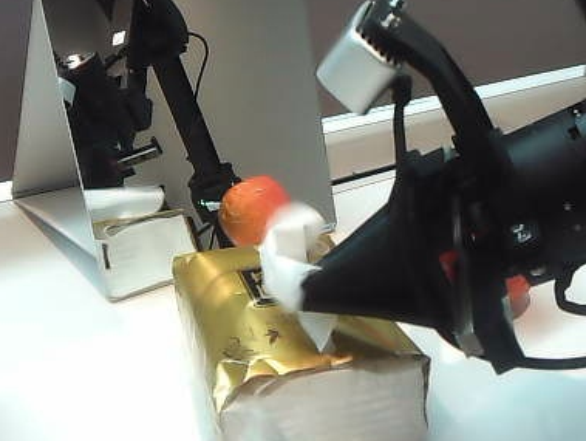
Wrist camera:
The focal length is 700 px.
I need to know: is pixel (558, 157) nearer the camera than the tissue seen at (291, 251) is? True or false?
True.
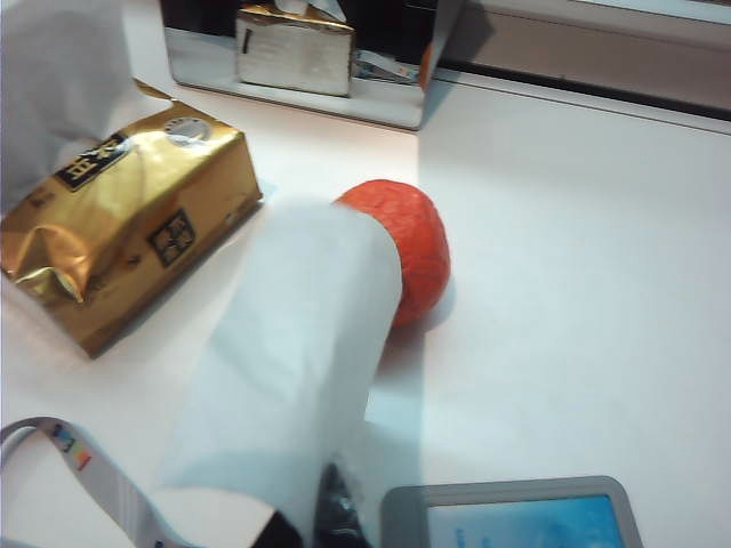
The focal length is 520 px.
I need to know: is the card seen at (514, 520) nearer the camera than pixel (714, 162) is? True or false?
True.
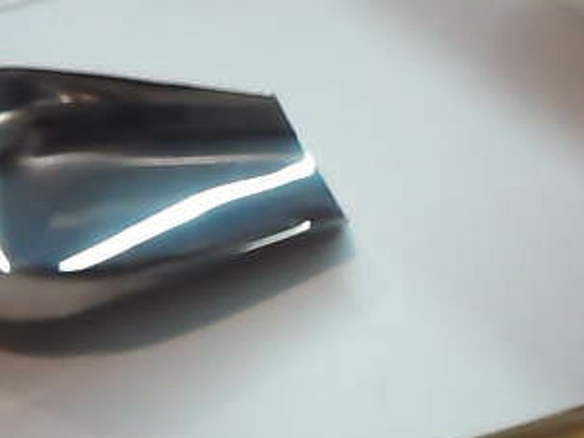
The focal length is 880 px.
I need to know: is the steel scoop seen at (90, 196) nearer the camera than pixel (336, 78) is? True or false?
True.
